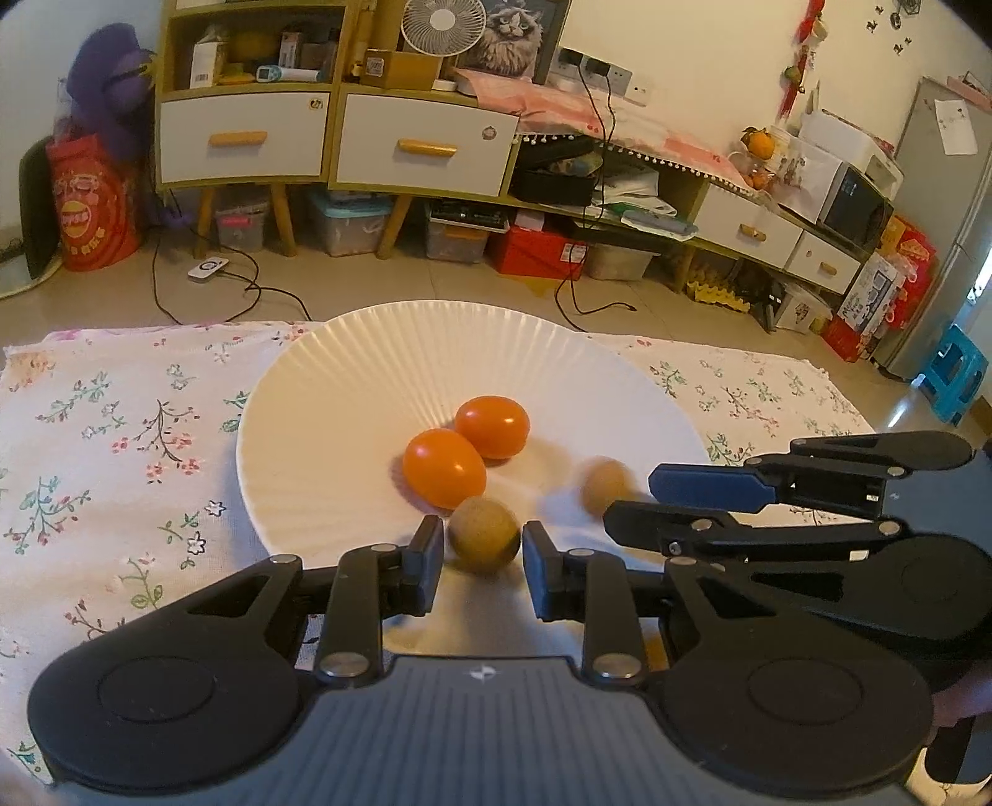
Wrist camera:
Figure out whether the small round tan-brown fruit at x=483, y=532 or the white plate at x=328, y=423 is nearer the camera. The small round tan-brown fruit.
How wide should I open the fingers to get around the small round tan-brown fruit at x=483, y=532? A rough figure will do. 1 inch.
